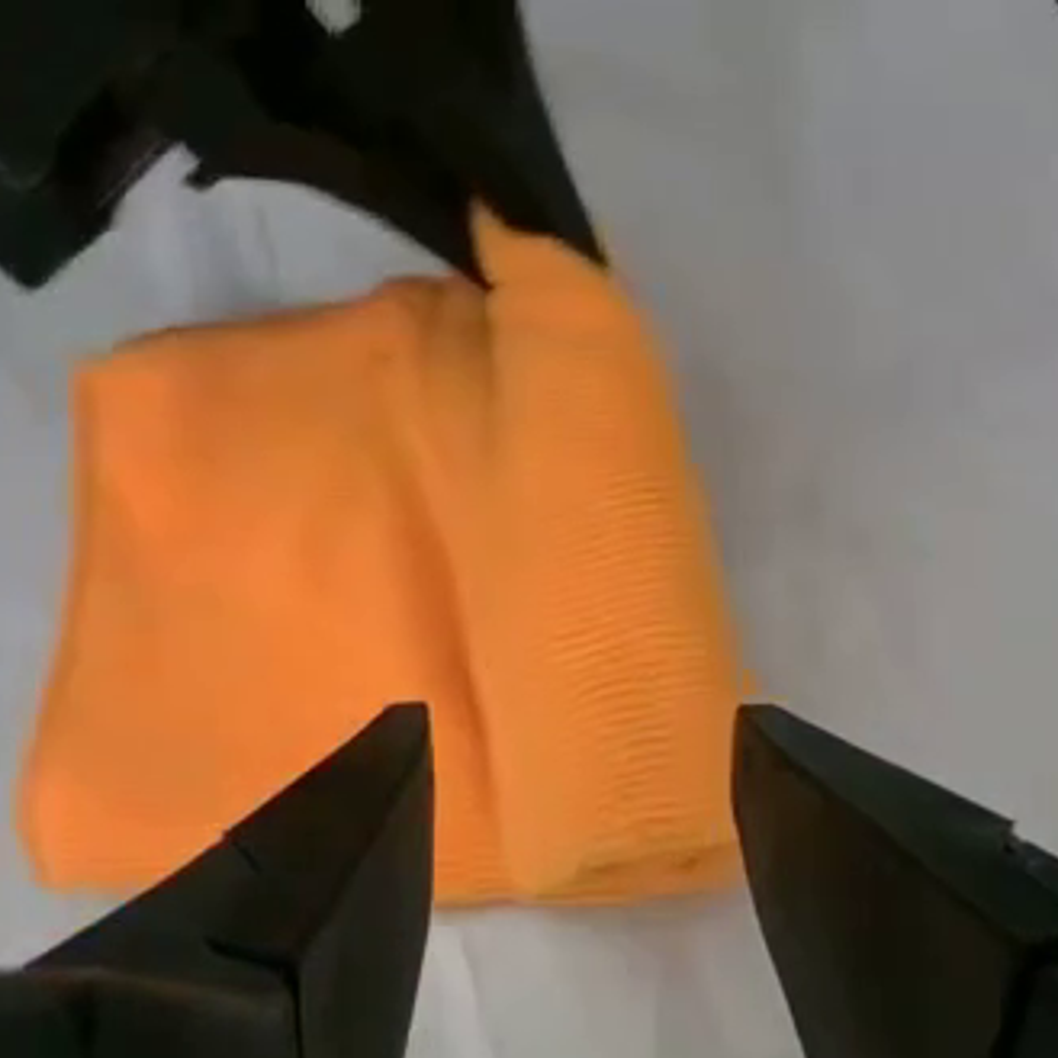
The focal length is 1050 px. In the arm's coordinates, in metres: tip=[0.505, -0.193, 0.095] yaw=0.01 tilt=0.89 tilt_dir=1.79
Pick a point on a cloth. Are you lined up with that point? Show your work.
Cloth: at (390, 500)
Spot straight below the gripper: (681, 936)
Offset right in the image ≈ -0.052 m
Offset up in the image ≈ 0.090 m
Image right, in the arm's axes = (cos(yaw), sin(yaw)) = (cos(0.01), sin(0.01)) = (1.000, 0.010)
Image up, in the arm's axes = (-sin(yaw), cos(yaw)) = (-0.010, 1.000)
Move = offset right × image right + offset up × image up = -0.052 × (1.000, 0.010) + 0.090 × (-0.010, 1.000) = (-0.053, 0.089) m
Goal = tip + move = (0.505, -0.193) + (-0.053, 0.089) = (0.452, -0.104) m
Distance to move = √((-0.053)² + 0.089²) = 0.104 m
Lined up (within 0.02 m)? 0.104 ≥ 0.02, so no
